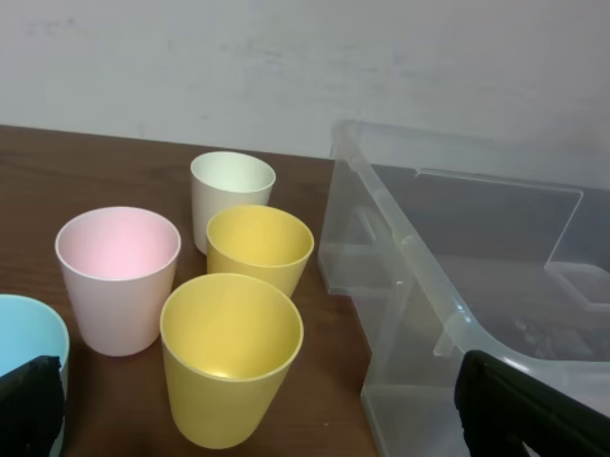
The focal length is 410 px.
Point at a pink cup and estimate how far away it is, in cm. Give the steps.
Location: (117, 245)
Edge pixels: (107, 209), (148, 346)
Apparent span = sqrt((148 - 107)^2 + (346 - 209)^2) = 143 px
True span ≈ 9.8 cm
Distance = focal length * true span / apparent span = 410 * 9.8 / 143 = 28.1 cm
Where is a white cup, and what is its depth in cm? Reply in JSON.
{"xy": [233, 177], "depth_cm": 39.0}
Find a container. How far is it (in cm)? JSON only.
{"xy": [487, 243], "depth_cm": 44.8}
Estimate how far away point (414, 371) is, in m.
0.206
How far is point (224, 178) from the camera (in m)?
0.389
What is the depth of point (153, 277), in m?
0.242
